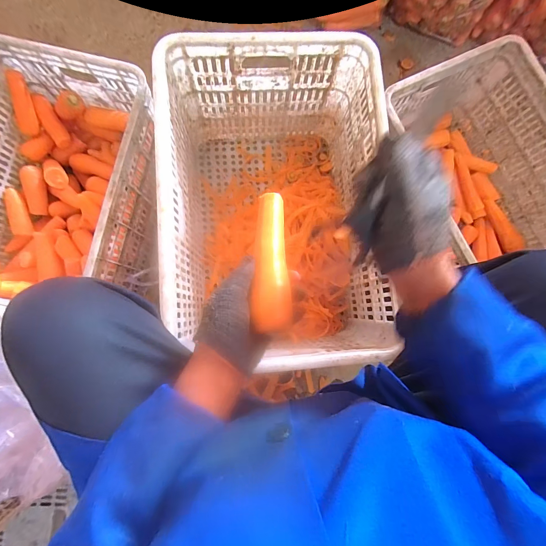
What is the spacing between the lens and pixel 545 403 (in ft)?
0.783

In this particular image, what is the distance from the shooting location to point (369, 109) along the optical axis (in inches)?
23.06

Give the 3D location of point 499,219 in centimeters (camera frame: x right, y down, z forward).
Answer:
(61.6, -14.6, 80.8)

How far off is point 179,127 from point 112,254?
1.012ft

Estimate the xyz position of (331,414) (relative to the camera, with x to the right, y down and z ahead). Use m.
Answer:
(0.054, 0.130, 0.273)

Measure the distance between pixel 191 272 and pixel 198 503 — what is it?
1.683 feet

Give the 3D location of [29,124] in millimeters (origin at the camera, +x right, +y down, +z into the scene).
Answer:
(-579, -354, 707)

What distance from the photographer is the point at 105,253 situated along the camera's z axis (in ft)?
1.919

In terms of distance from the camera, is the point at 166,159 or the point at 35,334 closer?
the point at 35,334

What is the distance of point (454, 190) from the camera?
0.837m

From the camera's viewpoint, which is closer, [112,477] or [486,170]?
[112,477]

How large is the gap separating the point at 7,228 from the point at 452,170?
1.156m

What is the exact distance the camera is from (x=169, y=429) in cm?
28.1

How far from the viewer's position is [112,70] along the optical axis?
60.6cm

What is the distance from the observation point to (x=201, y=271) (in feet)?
2.533

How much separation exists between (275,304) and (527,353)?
9.11 inches

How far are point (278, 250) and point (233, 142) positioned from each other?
1.999ft

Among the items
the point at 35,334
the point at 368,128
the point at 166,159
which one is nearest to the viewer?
the point at 35,334

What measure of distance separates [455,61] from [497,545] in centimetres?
82.7

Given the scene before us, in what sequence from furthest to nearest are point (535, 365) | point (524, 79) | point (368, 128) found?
1. point (524, 79)
2. point (368, 128)
3. point (535, 365)

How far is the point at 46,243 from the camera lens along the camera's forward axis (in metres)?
0.669

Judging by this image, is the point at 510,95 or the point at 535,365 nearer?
the point at 535,365

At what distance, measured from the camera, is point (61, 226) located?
726mm
